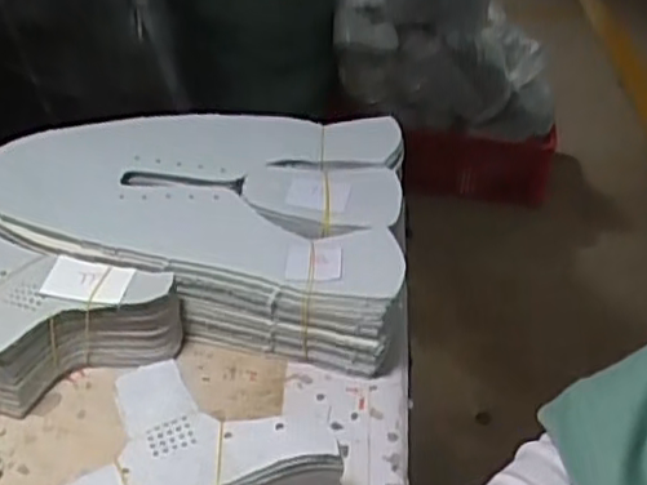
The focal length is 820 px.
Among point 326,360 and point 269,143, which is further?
point 269,143

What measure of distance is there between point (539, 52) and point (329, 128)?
1.61 metres

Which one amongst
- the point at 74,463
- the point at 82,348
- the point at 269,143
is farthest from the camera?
the point at 269,143

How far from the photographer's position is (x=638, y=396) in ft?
1.10

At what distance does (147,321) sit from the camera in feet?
1.46

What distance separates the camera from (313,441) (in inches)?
14.41

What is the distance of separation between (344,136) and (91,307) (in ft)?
0.72

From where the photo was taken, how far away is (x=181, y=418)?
0.38m

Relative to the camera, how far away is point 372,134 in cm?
57.4

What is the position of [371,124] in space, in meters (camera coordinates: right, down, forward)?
(0.034, -0.085, 0.590)

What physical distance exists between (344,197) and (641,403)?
9.24 inches

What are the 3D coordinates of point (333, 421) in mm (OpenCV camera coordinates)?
(6, 95, 436)

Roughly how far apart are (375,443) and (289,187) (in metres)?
0.17

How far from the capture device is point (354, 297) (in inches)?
17.20

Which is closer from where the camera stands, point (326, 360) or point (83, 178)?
point (326, 360)

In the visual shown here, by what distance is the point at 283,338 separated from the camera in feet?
1.52

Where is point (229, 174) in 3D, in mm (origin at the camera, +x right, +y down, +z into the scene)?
(-61, -44, 530)

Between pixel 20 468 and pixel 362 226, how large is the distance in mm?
226

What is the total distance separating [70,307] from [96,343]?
32 mm

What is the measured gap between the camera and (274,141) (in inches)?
22.13

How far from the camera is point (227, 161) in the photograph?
0.54m

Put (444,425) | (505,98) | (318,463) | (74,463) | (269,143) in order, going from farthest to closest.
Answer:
(505,98) > (444,425) > (269,143) > (74,463) > (318,463)
